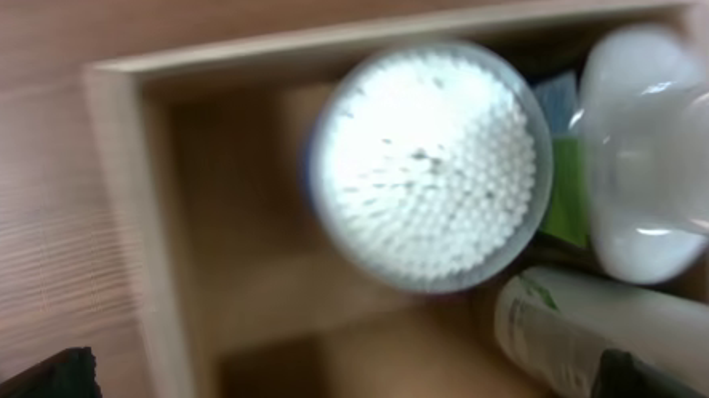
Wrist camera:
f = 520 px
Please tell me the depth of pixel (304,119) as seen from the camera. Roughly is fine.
About 238 mm from the camera.

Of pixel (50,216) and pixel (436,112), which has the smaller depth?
Pixel (436,112), it seems.

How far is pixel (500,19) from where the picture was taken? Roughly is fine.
The depth is 151 mm.

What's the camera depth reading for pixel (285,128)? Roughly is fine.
236 mm from the camera.

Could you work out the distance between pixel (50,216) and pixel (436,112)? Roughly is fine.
Straight line: 168 mm.

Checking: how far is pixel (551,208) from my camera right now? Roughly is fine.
Maybe 184 mm.

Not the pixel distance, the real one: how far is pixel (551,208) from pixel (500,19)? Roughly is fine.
70 mm

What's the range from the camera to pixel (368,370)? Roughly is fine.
Its depth is about 255 mm.

